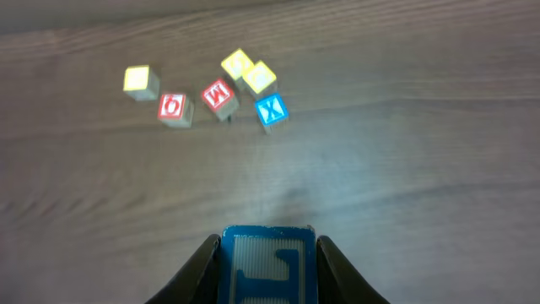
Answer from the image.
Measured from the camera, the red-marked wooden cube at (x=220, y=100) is 12.3 inches away.
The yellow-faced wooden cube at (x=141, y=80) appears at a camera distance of 13.0 inches.
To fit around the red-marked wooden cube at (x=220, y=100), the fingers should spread 1.6 inches.
